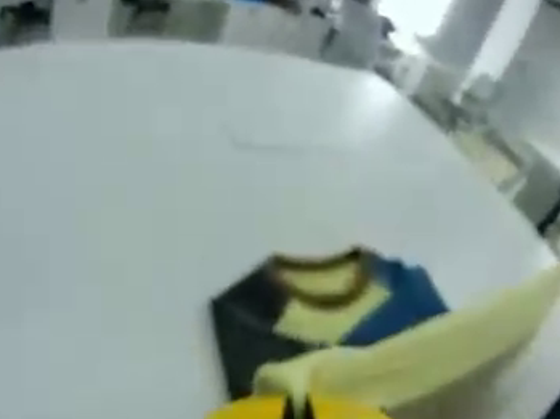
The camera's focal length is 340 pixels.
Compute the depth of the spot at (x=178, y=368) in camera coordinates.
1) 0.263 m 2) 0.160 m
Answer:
1
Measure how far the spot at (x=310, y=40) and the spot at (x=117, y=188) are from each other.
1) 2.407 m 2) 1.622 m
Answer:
1
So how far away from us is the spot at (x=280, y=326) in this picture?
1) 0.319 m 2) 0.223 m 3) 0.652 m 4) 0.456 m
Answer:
1
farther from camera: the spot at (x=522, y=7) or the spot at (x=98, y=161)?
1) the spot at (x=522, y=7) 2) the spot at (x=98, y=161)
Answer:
1
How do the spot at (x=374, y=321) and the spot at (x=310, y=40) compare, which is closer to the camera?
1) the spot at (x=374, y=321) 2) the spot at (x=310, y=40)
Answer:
1
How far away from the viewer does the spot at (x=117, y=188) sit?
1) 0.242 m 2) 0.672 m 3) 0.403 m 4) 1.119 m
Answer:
3
